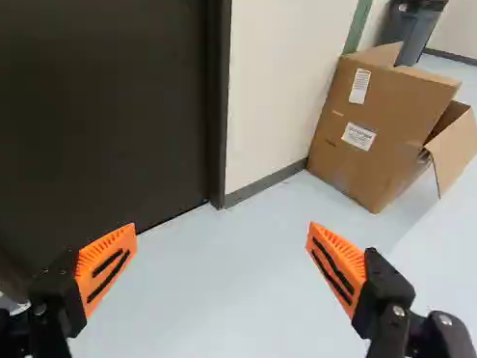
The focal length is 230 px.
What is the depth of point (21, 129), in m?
0.641
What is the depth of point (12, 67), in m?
0.566
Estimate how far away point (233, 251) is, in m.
0.997
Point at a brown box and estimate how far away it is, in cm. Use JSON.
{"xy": [390, 119], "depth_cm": 100.2}
